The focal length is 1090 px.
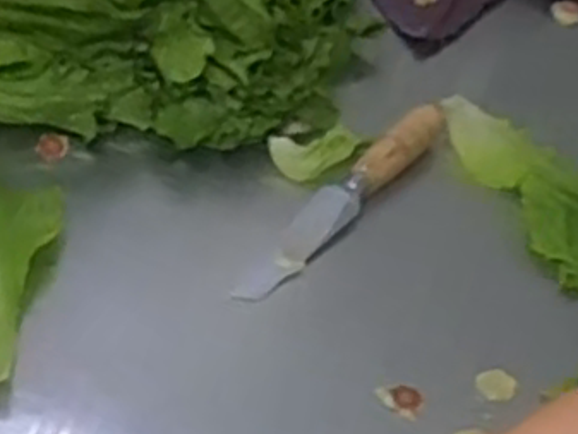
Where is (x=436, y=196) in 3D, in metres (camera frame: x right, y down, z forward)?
(0.097, -0.013, 0.741)

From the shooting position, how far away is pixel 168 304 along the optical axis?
65.9 cm

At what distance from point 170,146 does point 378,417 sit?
0.785 feet

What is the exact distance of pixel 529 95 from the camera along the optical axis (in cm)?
96.7

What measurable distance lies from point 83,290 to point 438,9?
1.401 feet

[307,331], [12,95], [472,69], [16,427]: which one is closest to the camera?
[16,427]

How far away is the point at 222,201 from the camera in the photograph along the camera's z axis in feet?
2.411

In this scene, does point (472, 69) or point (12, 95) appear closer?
point (12, 95)

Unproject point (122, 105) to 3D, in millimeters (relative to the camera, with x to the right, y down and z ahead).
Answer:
(-116, -78, 761)

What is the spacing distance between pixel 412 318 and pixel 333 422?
8.2 centimetres

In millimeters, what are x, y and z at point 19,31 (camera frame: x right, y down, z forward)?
(-182, -126, 732)

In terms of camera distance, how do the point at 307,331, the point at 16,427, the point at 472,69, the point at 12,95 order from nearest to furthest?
the point at 16,427, the point at 307,331, the point at 12,95, the point at 472,69

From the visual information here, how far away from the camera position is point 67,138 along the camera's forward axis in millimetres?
750

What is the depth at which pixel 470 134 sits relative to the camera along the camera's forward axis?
2.601 ft

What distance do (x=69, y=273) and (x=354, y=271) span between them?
17.6cm

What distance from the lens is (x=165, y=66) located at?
2.458 feet

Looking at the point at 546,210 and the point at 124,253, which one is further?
the point at 546,210

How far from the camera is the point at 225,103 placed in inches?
29.42

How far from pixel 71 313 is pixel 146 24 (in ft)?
0.739

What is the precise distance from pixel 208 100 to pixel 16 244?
175 millimetres

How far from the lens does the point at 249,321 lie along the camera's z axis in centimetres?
65.8

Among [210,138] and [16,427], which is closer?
[16,427]

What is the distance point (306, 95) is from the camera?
2.554 feet
